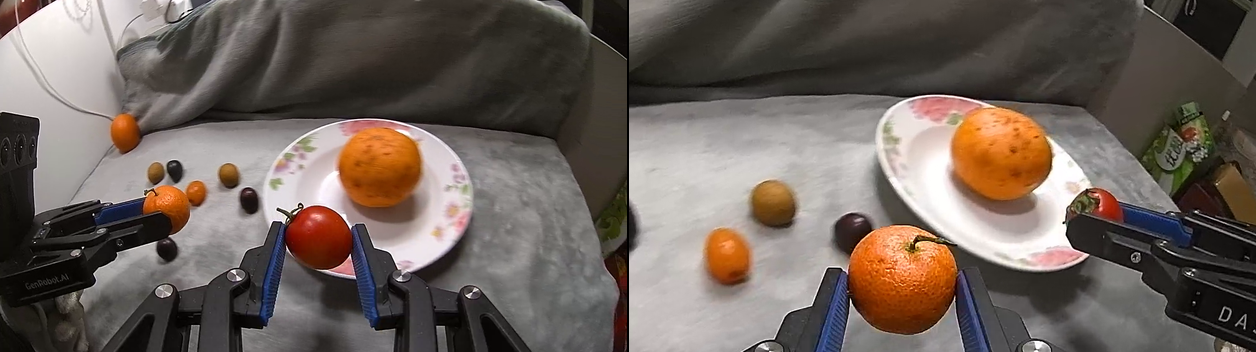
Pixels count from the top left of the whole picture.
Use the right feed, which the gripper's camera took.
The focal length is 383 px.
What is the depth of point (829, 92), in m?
0.332
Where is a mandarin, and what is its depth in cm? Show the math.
Pixel: (903, 288)
Opposite edges: (848, 280), (957, 280)
Span in the image = 957 - 848 = 109 px
True span ~ 3.4 cm
Distance from the camera = focal length * true span / span in the image = 383 * 3.4 / 109 = 11.9 cm
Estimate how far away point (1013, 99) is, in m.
0.435
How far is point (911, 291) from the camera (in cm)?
10.9
